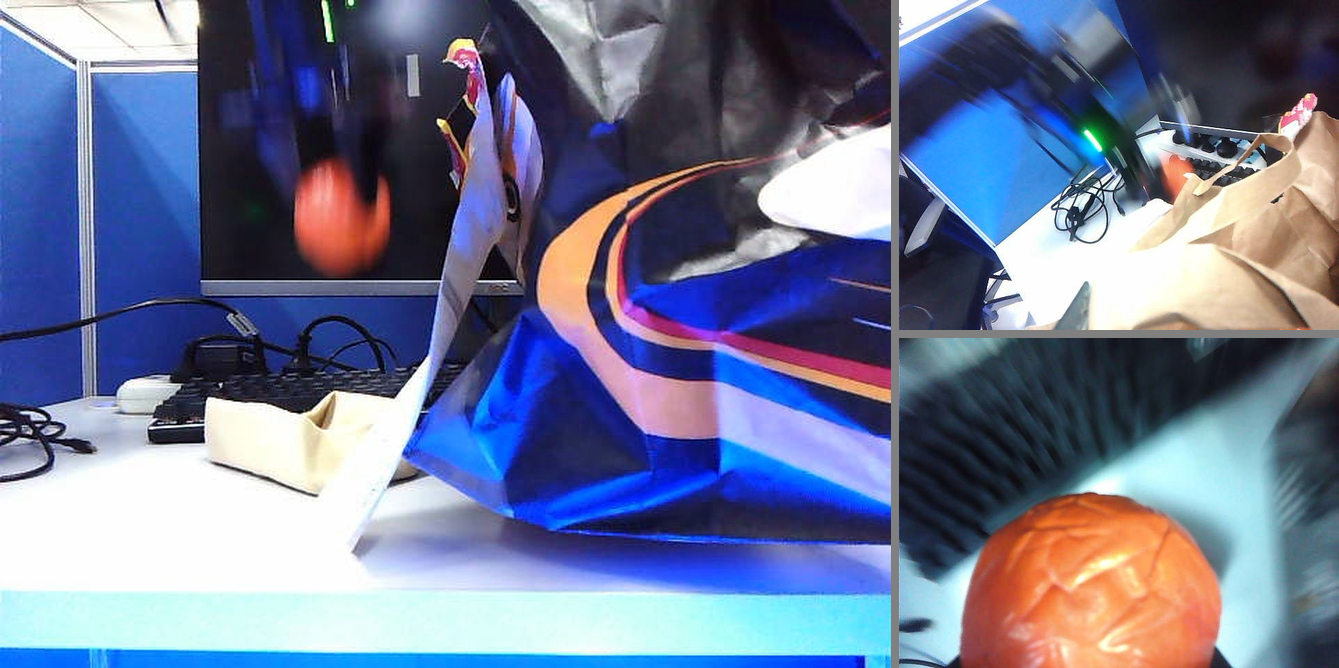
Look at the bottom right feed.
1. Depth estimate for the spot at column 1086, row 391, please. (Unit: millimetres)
241 millimetres
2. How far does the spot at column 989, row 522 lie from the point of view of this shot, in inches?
10.2 inches
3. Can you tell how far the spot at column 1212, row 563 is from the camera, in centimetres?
28.4 centimetres
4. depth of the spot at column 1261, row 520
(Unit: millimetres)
278 millimetres
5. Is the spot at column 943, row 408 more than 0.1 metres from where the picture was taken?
Yes
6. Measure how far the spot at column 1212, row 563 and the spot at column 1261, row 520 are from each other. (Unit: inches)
2.3 inches
